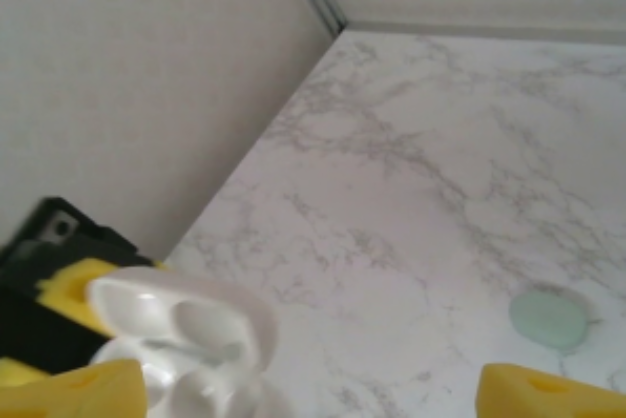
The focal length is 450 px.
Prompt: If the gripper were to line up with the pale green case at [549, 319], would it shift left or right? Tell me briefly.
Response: Easy: right.

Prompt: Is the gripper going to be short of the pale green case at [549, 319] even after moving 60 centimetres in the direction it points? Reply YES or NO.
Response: NO

